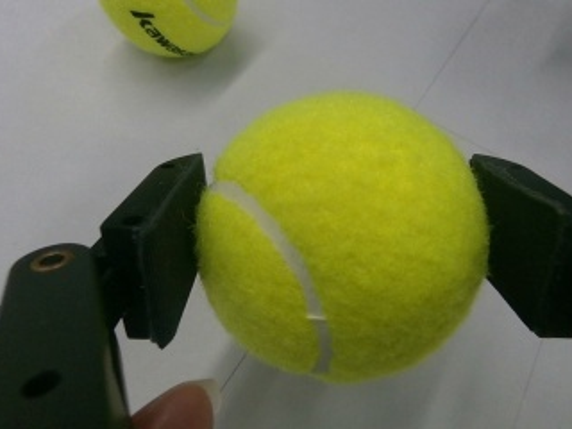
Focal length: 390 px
the tennis ball @ (340, 229) physical width: 2.6 in
